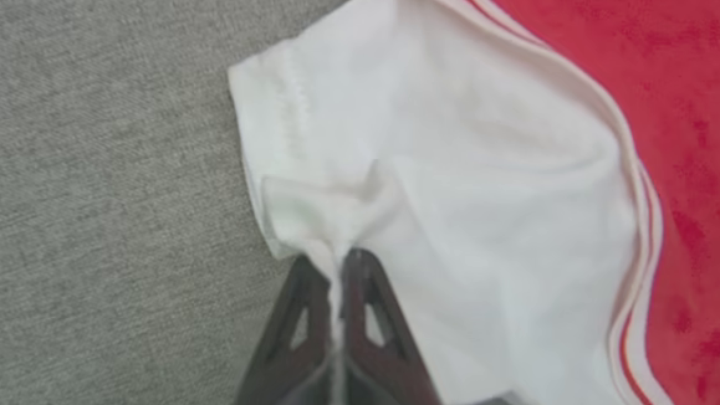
The spot at (x=595, y=262) sits 16.7 cm from the camera.
Measured from the camera, the spot at (x=194, y=321) is 15.1 cm away.
The spot at (x=414, y=111) and the spot at (x=422, y=71) are 1.1 cm apart.
